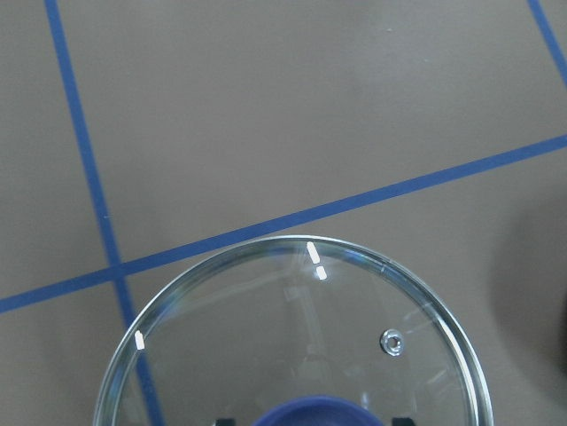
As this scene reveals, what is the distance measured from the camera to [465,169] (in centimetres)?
33.2

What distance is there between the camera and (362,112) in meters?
0.34

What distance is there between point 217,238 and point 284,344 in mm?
102

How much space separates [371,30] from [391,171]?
0.399ft

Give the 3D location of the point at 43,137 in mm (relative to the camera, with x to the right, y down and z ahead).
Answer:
(-192, -62, 330)

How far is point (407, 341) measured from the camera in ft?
0.77

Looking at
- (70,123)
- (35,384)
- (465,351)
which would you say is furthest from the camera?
(70,123)

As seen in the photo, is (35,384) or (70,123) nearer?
(35,384)

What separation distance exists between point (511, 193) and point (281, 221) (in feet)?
0.61

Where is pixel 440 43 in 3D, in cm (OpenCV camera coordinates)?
(13.2, -14.3, 34.5)

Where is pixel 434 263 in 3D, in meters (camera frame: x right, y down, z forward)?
(0.118, 0.038, 0.321)

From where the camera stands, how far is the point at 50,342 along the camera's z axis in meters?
0.31

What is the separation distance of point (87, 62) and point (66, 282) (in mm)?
179

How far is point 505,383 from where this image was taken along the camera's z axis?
31.0cm

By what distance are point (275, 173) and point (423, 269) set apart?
0.14m

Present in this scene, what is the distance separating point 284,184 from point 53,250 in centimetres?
18.7

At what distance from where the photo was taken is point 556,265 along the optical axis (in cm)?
32.3

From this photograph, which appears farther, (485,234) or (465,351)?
(485,234)

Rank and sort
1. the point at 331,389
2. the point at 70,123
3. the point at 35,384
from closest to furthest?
the point at 331,389, the point at 35,384, the point at 70,123

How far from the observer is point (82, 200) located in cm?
32.4

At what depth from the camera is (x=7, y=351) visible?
1.011ft

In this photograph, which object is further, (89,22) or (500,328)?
(89,22)

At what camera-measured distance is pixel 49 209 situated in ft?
1.06
